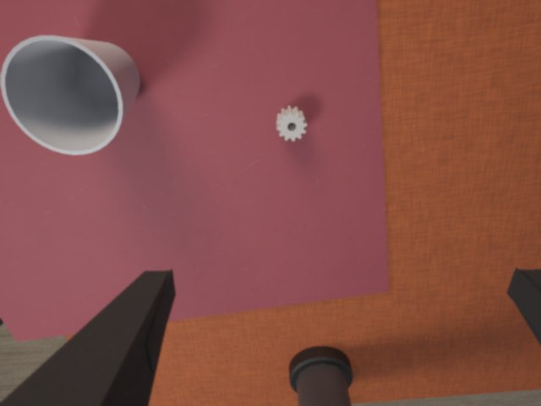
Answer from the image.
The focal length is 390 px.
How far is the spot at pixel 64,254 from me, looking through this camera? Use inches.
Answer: That's 18.6 inches.
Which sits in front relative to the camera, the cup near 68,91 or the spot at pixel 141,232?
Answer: That's the cup near 68,91.
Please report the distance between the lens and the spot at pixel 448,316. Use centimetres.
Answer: 52.6 centimetres from the camera.
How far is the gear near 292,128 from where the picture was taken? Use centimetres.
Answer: That's 38.7 centimetres.
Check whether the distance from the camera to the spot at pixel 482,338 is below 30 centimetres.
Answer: No.
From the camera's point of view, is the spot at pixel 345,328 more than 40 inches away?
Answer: No.
